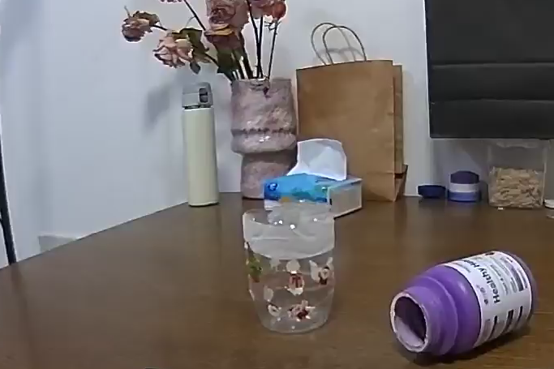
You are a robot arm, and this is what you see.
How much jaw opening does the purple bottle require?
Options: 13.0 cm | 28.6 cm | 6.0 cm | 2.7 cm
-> 6.0 cm
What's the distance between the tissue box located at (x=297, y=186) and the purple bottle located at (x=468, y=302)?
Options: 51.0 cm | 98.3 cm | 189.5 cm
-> 51.0 cm
